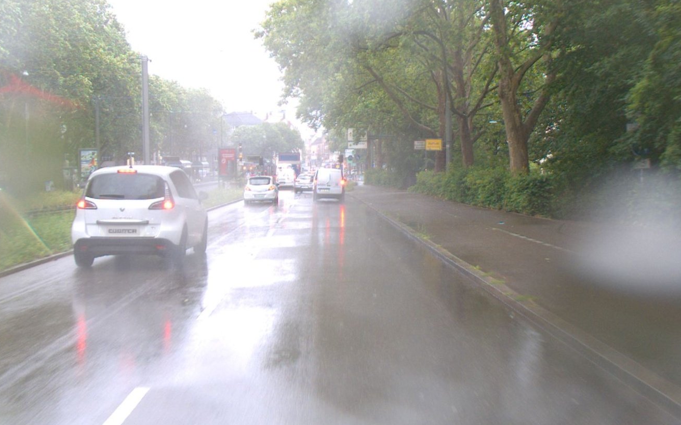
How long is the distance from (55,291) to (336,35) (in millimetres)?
23676

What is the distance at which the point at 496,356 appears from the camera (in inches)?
291

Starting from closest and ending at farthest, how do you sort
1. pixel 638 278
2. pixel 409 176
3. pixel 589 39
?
pixel 638 278 → pixel 589 39 → pixel 409 176

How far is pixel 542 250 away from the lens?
15.8m

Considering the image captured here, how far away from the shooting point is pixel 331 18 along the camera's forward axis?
112 ft

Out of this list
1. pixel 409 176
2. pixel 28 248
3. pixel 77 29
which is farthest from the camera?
pixel 77 29

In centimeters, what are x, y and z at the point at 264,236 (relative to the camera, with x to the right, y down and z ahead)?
(-399, 121, 4409)

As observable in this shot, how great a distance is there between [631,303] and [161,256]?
7.20 meters

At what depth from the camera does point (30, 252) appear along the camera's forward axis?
14.4 meters

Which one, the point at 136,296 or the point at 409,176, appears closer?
the point at 136,296

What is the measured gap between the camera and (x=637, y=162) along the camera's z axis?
22.3m

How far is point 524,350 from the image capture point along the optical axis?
7732 millimetres

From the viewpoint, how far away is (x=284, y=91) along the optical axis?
156 feet

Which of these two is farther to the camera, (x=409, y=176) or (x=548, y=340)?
(x=409, y=176)

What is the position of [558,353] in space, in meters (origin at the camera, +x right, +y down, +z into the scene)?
(1.94, 1.20, 7.50)

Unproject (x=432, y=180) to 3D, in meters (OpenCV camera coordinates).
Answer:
(5.61, -1.83, 50.75)

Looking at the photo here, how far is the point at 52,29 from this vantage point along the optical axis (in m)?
70.4

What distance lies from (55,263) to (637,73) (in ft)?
46.4

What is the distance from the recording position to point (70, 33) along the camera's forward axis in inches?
2892

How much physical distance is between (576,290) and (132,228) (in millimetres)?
6754

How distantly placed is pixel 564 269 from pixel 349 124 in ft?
216

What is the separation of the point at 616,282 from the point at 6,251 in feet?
31.0

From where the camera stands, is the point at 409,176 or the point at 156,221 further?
the point at 409,176
